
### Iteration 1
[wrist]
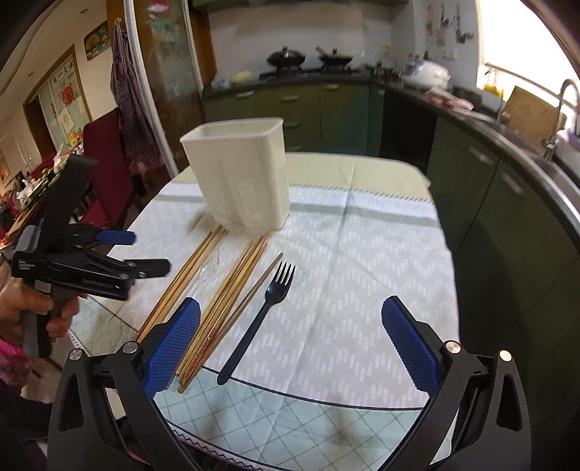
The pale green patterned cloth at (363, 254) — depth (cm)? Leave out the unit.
29.7

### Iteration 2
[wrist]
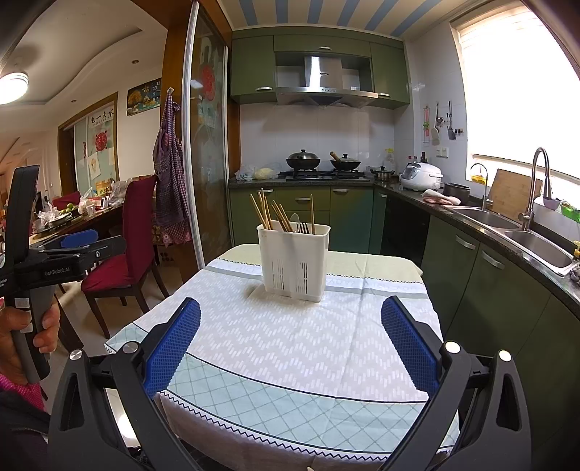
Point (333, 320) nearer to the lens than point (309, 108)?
yes
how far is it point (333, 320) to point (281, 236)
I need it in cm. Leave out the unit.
19.6
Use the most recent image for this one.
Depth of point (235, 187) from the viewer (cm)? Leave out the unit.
186.9
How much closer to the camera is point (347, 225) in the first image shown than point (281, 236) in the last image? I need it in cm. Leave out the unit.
9.7
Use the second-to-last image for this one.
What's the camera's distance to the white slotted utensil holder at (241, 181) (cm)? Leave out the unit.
29.2
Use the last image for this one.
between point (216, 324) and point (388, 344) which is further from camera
point (216, 324)
